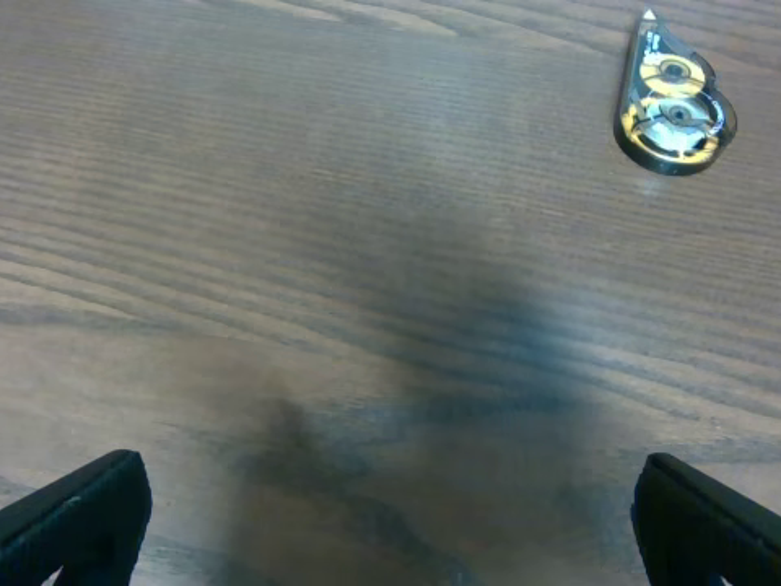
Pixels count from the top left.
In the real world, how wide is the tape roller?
2.2 in.
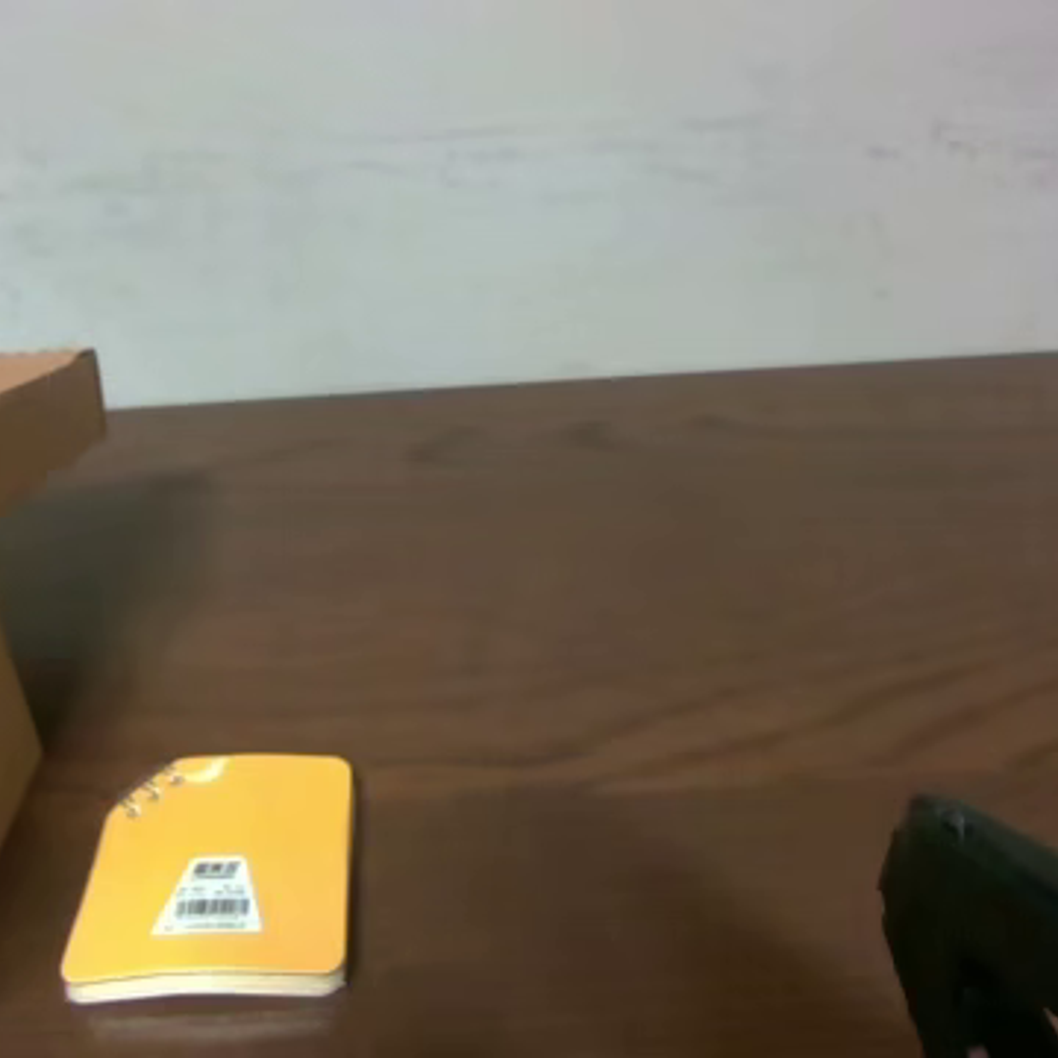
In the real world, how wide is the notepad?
3.1 in.
